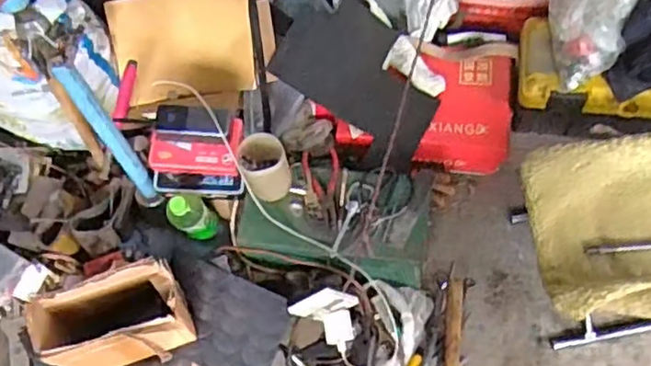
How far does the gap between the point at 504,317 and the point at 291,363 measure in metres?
0.382

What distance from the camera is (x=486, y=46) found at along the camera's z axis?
1.241 meters

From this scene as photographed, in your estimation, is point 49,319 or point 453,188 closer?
point 49,319

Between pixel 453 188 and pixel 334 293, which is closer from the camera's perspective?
pixel 334 293

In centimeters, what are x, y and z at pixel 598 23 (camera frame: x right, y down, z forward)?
(42.7, -25.0, 105.9)

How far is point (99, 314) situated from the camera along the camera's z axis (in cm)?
106.3

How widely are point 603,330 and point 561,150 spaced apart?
346 millimetres

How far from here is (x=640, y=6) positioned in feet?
3.352

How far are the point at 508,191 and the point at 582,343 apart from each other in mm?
291

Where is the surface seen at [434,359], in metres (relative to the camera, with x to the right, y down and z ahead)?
(0.186, 0.300, 1.153)

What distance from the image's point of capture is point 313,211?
1.122m

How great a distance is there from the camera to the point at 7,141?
1.168m

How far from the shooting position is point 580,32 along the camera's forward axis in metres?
1.081

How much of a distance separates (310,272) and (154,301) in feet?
0.870

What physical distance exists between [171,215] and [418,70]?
50.0 cm

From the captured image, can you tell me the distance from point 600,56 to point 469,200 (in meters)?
0.335

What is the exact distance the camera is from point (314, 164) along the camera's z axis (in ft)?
3.886

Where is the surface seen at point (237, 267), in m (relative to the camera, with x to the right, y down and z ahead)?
(-0.154, 0.148, 1.189)

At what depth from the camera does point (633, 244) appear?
3.239ft

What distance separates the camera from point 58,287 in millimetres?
1158

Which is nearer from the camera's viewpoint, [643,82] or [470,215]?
[643,82]
